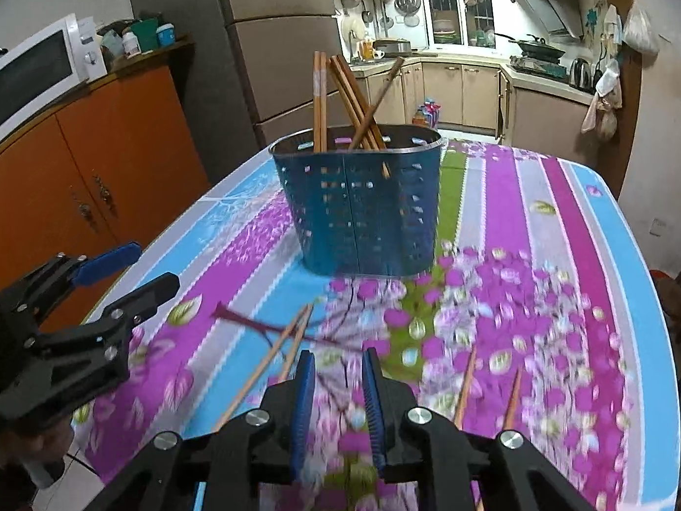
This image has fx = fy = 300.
Side to side, the width of the blue perforated utensil holder is about 14.0 centimeters.
Looking through the camera, the blue perforated utensil holder is about 26.8 centimeters away.
